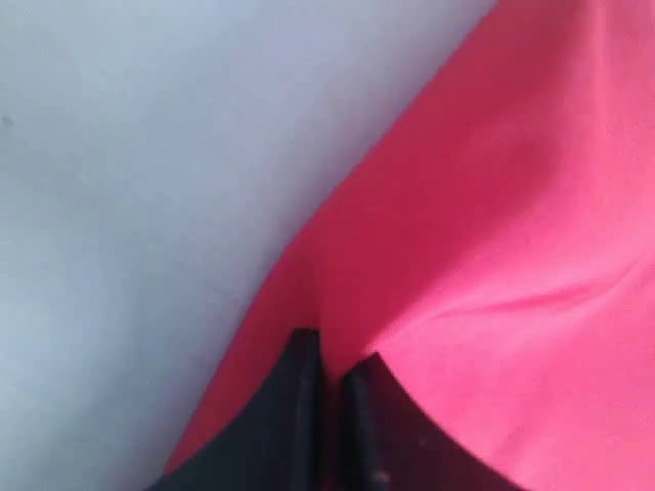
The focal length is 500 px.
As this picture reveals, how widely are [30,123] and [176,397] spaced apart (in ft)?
0.257

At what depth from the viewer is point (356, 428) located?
0.077 metres

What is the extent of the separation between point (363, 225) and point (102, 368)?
76 mm

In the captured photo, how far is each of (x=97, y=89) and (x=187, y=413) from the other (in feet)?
0.290

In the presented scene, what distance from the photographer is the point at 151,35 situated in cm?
12.1

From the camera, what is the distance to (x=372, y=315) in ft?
0.427

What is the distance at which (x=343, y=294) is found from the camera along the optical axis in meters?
0.130

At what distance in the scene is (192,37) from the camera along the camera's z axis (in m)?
0.125

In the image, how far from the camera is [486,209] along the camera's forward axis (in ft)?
0.465

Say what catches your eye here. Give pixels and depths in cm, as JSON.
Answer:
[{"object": "red cloth", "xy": [513, 256], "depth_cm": 14.4}]

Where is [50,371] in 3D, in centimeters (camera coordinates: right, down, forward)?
(-6.6, 3.5, 12.2)

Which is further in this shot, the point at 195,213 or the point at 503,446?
the point at 503,446

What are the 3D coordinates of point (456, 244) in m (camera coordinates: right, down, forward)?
(0.036, 0.005, 0.139)

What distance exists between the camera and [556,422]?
165 mm

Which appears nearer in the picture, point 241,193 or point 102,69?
point 102,69

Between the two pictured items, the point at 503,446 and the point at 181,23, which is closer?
the point at 181,23

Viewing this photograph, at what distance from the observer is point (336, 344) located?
0.353ft

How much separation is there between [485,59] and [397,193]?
0.155ft
